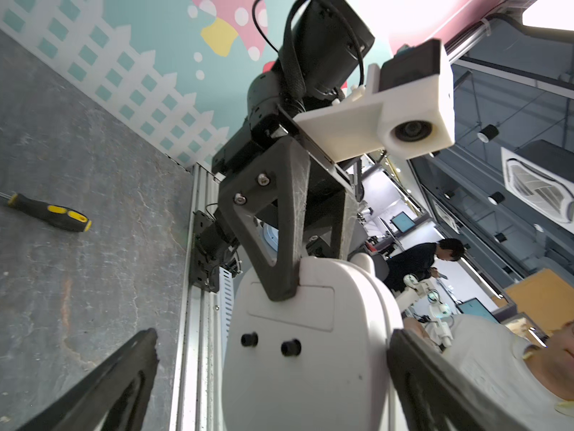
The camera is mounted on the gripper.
Q: How big is the sideways gap from the hand to the cover plate seen at 291,307, and which way?
A: 0.010 m right
Q: Is the gripper going to be short of the cover plate seen at 291,307 even after moving 0.01 m in the direction it points?
A: yes
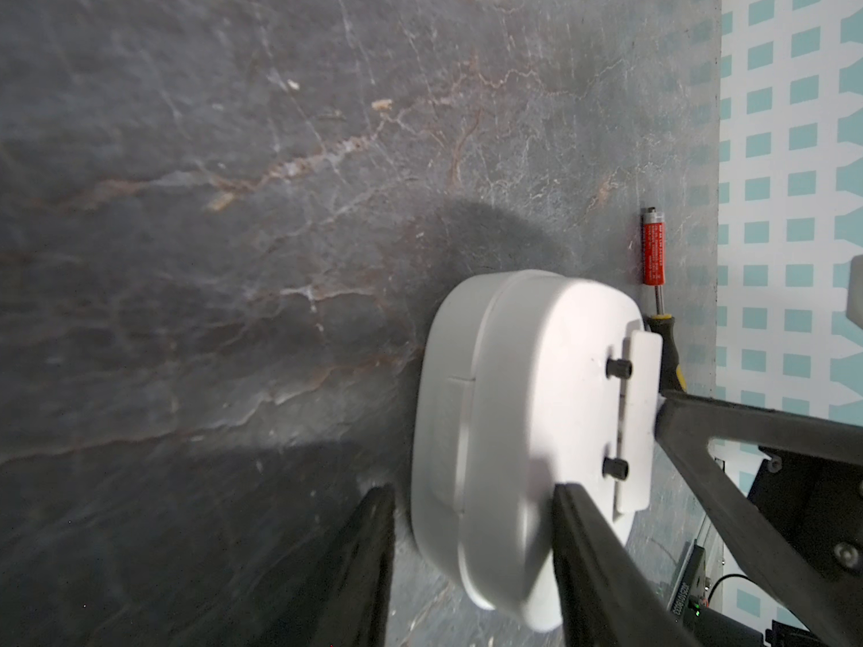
Q: How big is the sideways gap from the hand to the screwdriver seen at 652,253, and which way?
A: 0.130 m right
Q: Is the gripper going to be short of the screwdriver seen at 652,253 even after moving 0.4 m in the direction it points?
A: no
